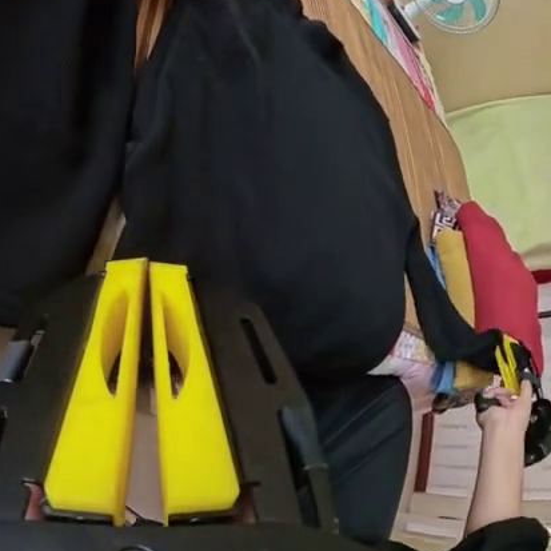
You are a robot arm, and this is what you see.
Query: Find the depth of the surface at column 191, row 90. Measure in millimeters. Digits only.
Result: 322
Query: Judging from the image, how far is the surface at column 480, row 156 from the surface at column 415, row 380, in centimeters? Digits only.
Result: 235.1
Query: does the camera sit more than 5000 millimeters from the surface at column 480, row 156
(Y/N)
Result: N
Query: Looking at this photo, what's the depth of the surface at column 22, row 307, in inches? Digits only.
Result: 8.0
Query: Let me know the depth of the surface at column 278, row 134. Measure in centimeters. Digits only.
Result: 43.0
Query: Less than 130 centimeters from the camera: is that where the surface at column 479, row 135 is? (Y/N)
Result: N
